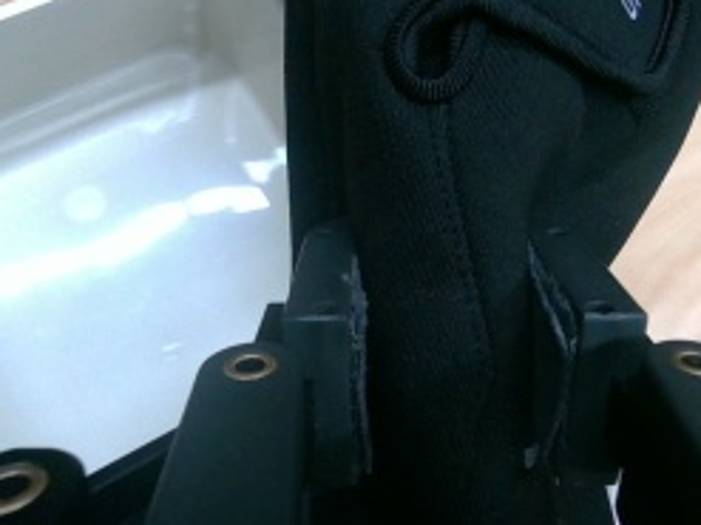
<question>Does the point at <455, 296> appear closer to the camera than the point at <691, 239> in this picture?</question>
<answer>Yep</answer>
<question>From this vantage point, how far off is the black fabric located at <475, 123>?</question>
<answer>Around 8.8 cm</answer>
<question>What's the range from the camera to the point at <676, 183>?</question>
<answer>Around 31.8 cm</answer>
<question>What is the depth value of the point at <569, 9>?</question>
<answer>Around 9.1 cm</answer>
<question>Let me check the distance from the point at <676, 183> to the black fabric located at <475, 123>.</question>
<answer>Around 28.0 cm</answer>
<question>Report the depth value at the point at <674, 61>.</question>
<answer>Around 9.7 cm</answer>
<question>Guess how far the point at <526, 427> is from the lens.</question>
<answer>Around 9.1 cm</answer>
